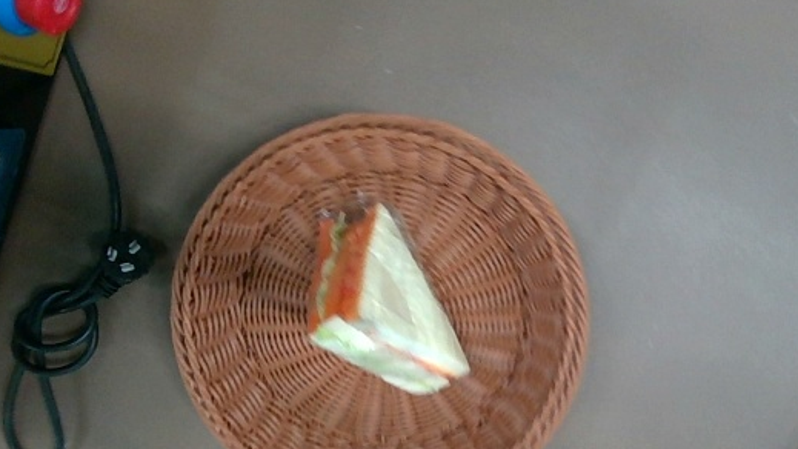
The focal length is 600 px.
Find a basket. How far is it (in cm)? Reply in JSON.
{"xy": [351, 443], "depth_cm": 48.1}
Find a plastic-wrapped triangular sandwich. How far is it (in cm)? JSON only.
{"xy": [379, 315], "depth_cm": 34.5}
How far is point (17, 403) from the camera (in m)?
0.49
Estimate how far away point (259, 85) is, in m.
0.43
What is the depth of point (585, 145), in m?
0.44
